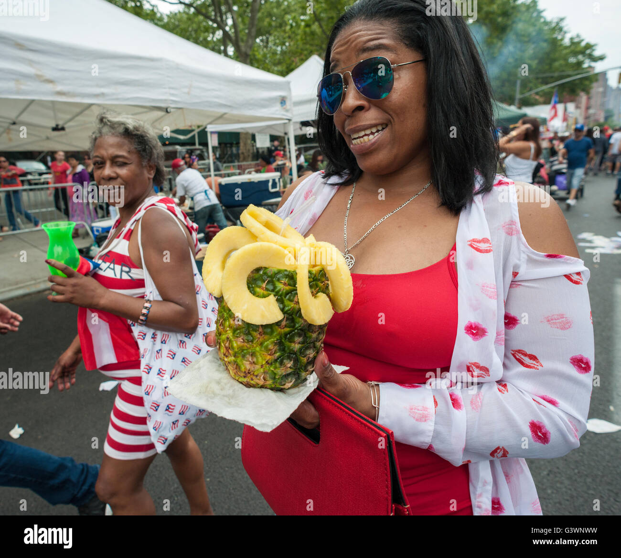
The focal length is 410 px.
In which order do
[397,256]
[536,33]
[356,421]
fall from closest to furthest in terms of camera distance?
[356,421]
[397,256]
[536,33]

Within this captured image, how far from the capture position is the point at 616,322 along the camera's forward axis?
16.6 feet

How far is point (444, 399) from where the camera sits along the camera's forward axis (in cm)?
121

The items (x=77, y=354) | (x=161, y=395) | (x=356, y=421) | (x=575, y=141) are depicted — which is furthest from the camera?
(x=575, y=141)

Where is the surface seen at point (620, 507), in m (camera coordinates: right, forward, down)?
(1.96, 2.59, 1.44)

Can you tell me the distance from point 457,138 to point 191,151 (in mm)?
21798

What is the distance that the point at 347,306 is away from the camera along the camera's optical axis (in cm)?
107

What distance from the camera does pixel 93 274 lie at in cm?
224

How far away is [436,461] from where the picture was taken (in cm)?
132

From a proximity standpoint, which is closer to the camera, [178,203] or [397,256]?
[397,256]

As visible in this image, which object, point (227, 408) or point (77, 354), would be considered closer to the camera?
point (227, 408)

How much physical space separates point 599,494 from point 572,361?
2.30 m

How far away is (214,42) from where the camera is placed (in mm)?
27422

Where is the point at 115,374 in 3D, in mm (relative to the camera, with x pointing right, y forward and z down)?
(-1062, 2234, 521)

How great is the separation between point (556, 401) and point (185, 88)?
5351 mm

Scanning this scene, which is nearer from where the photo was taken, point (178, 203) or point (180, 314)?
point (180, 314)

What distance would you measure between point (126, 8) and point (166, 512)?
76.0 ft

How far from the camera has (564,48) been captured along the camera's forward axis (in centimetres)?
4462

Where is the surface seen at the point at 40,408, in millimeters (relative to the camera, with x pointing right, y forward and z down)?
(-2632, 3998, 1263)

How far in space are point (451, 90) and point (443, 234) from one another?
461 millimetres

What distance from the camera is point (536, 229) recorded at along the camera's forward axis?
119cm

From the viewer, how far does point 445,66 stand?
1.31 meters
